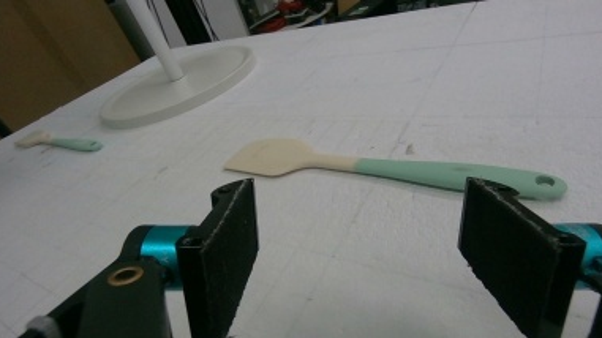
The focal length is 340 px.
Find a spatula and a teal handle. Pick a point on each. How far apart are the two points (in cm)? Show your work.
Spatula: pixel (270, 157), depth: about 24.9 cm
Teal handle: pixel (541, 185), depth: about 15.6 cm
Offset in the image plane: about 14.0 cm
Depth offset = 24.9 - 15.6 = 9.3 cm
Straight-line distance = sqrt(offset in the image plane^2 + depth offset^2) = sqrt(14.0^2 + 9.3^2) = 16.8 cm
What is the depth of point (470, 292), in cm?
13.2
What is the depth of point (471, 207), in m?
0.095
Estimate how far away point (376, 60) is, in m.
0.337
